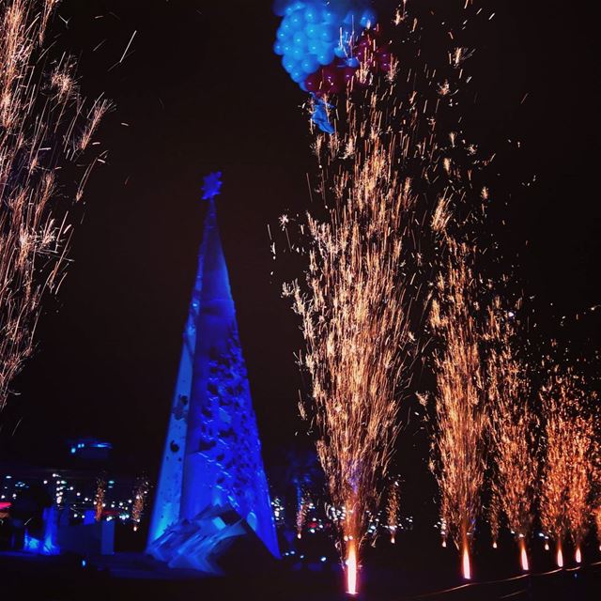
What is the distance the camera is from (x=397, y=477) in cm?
3138

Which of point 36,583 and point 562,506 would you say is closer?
point 36,583

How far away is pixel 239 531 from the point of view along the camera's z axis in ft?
40.6

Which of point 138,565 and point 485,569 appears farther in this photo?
point 485,569

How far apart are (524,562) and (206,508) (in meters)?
10.6

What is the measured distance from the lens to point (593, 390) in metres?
11.2

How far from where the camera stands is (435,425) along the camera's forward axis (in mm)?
27391

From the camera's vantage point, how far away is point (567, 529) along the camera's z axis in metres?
27.5

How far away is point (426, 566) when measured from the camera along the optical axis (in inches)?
646

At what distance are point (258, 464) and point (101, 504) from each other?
2803 centimetres

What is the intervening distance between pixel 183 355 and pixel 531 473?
571 inches

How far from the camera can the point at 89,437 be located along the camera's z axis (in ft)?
131

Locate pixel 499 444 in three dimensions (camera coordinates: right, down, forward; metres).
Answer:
(6.57, 4.77, 22.34)

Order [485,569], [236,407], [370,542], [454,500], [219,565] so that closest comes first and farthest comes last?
[219,565]
[236,407]
[485,569]
[454,500]
[370,542]

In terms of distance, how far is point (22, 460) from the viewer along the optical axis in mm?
34000

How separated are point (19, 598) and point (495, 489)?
2466 cm

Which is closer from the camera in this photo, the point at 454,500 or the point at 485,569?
the point at 485,569

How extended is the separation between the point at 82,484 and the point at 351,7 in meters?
34.0

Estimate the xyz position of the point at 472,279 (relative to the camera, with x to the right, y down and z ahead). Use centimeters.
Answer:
(342, -42, 1341)

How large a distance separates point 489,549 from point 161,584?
15768 millimetres

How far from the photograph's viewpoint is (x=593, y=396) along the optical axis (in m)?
11.6

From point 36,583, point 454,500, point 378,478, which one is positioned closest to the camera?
point 36,583

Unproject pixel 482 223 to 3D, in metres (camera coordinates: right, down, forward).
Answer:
(2.86, -1.20, 10.62)
